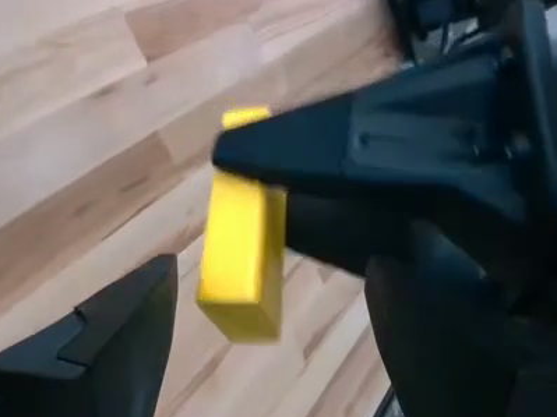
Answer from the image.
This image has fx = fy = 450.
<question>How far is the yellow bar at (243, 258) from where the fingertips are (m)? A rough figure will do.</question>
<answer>approx 0.01 meters</answer>
